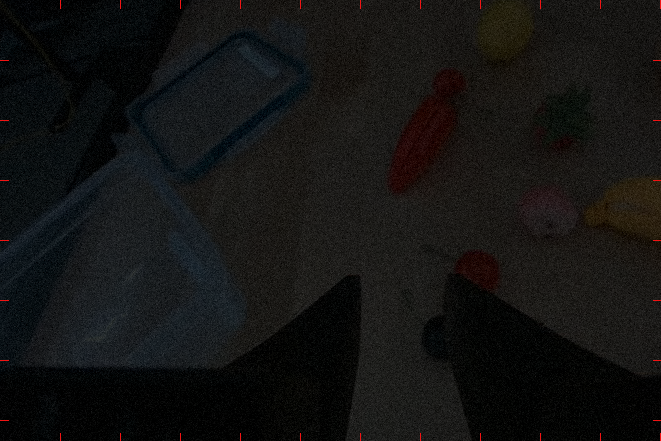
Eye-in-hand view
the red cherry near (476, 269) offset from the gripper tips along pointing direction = 10.2 cm
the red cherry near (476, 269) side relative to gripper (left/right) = right
